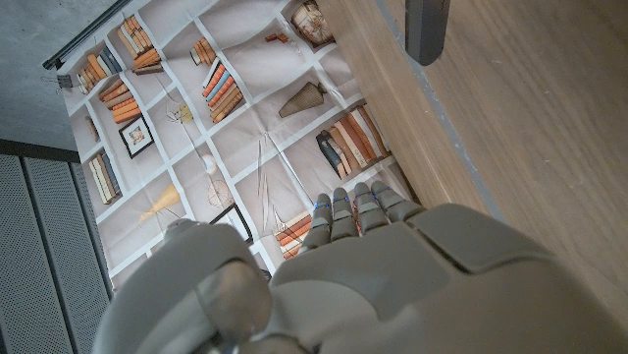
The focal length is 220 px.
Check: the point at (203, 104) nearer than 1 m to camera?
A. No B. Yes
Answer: B
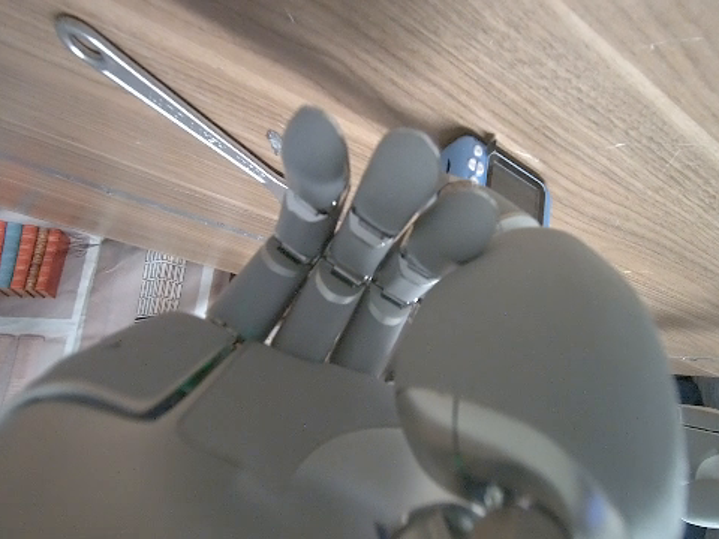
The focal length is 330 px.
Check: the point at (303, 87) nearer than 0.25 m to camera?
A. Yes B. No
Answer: A
